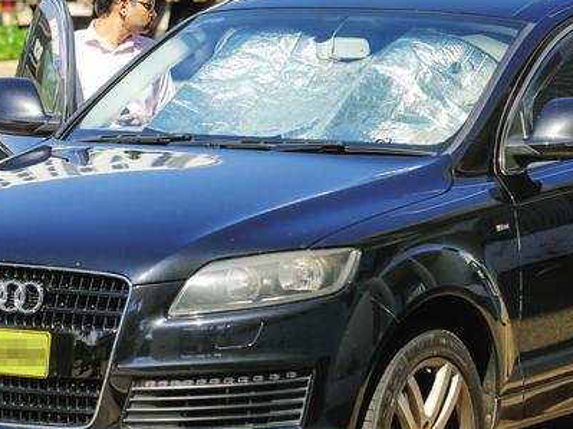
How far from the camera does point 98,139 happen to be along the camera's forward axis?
13.3 meters

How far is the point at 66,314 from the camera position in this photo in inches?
411

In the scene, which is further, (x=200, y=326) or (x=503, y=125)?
(x=503, y=125)

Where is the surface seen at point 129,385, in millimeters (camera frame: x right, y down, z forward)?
(-393, 430, 10334)

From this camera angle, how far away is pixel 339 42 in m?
13.3

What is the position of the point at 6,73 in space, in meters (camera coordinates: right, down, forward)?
(-4.42, -2.22, 64.82)

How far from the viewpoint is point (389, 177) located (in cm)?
1152

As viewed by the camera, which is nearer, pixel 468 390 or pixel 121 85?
pixel 468 390

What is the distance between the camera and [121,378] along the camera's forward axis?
1032 cm

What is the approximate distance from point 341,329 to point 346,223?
1.62 ft

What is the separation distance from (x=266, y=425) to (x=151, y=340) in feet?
1.18

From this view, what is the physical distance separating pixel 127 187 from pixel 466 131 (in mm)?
1186

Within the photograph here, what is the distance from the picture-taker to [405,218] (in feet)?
36.5

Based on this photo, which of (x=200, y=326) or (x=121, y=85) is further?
(x=121, y=85)

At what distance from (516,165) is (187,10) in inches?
1882

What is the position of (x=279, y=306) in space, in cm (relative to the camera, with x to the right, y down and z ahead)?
(-2, 23, 1032)

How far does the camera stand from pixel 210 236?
1055 centimetres

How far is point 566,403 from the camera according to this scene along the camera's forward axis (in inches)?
498

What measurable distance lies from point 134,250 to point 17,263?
318mm

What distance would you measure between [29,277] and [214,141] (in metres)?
2.22

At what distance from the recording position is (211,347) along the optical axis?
1027 cm
